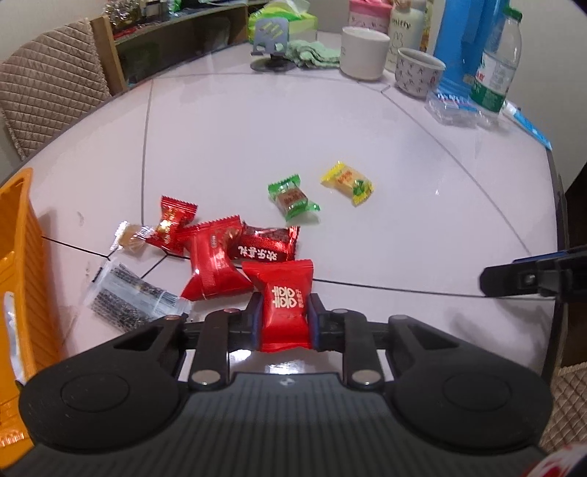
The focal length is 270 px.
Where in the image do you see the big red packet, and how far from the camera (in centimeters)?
(211, 268), 17.2 centimeters

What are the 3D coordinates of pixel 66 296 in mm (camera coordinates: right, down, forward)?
(-200, 59, 184)

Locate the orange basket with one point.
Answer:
[18, 257]

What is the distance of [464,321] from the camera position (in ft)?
0.591

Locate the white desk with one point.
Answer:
(330, 128)

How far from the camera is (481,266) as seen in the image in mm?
209

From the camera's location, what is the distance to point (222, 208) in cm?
24.3

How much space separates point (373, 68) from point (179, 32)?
118.2 centimetres

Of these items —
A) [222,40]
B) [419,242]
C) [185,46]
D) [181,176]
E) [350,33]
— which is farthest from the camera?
[185,46]

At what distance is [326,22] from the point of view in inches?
39.12

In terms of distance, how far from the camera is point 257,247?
0.665 ft

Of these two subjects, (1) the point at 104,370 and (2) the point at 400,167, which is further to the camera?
(2) the point at 400,167

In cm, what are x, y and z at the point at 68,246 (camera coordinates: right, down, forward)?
(-22.6, 1.5, 21.6)

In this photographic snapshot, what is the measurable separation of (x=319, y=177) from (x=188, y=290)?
0.546 feet

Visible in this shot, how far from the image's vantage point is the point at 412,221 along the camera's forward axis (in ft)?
0.780

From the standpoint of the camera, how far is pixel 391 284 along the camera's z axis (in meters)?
0.201

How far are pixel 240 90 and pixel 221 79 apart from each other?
65mm

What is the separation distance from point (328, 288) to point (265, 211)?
0.290 ft

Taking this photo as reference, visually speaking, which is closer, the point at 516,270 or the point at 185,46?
the point at 516,270

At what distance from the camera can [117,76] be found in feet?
2.274
